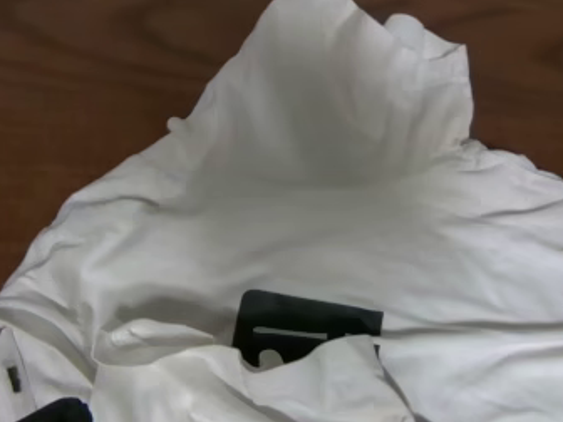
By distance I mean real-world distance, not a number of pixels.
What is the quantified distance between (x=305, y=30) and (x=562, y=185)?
0.21m

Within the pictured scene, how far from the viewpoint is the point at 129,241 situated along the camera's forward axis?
318 millimetres

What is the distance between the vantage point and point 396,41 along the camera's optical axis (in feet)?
1.20

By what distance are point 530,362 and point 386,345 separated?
95 millimetres

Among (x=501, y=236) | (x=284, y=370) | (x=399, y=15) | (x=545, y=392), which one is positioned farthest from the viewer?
(x=399, y=15)

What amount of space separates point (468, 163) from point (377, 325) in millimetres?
125

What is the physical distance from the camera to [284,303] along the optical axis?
1.058 ft

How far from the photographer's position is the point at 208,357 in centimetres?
29.2

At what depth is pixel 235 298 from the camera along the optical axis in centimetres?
32.2

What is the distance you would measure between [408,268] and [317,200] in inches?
2.83

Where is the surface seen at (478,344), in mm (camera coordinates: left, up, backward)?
(-122, -82, -322)

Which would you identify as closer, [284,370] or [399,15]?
[284,370]

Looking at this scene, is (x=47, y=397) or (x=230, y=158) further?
(x=230, y=158)

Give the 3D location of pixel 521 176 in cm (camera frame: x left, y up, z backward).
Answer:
(-16.2, 2.3, -35.2)

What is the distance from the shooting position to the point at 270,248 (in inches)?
13.07

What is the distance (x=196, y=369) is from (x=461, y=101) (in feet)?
0.80

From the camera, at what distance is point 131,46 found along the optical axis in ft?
1.24

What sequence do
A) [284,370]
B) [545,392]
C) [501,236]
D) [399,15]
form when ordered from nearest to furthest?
[284,370]
[545,392]
[501,236]
[399,15]

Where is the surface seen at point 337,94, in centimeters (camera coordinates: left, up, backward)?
(-3.9, 7.8, -36.9)

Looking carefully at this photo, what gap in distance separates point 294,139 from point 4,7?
207 millimetres

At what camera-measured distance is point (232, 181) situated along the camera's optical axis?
34.1 cm

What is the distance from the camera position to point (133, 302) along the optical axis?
12.36 inches
